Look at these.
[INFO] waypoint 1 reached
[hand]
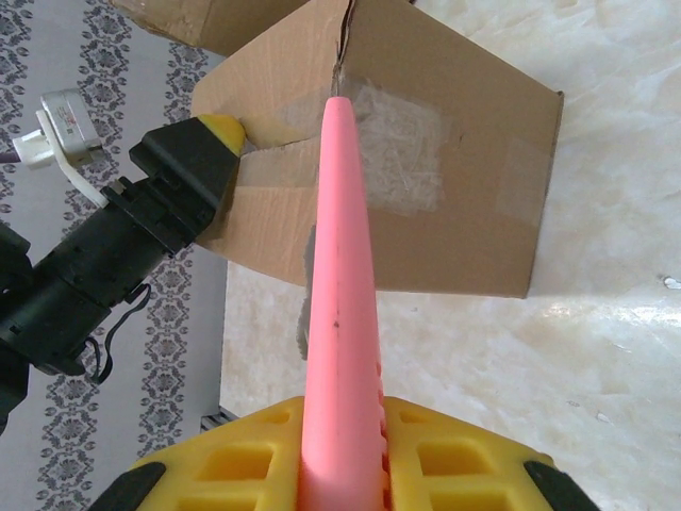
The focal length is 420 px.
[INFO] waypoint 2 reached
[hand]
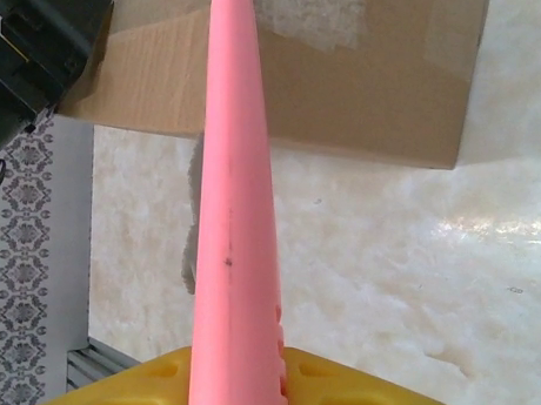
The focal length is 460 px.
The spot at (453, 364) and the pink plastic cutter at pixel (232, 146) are 22.2 centimeters apart.
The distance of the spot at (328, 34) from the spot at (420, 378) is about 20.1 centimeters.
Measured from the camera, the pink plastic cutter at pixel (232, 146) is 9.0 centimeters away.
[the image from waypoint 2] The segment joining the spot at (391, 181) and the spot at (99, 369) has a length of 51.5 centimeters.
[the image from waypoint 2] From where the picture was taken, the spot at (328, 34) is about 17.6 centimeters away.
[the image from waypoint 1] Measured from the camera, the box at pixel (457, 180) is 21.1 centimeters away.
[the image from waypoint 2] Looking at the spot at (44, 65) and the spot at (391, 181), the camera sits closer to the spot at (44, 65).
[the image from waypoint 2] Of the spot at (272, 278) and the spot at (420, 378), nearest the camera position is the spot at (272, 278).
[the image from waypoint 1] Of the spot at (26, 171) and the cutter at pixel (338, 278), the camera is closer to the cutter at pixel (338, 278).
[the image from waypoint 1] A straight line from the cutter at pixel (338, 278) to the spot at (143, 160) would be 21.2 centimeters long.
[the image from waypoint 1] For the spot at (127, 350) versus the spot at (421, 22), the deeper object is the spot at (127, 350).
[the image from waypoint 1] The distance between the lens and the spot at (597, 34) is 24.7 centimeters.
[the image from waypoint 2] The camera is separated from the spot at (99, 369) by 62.3 centimeters.
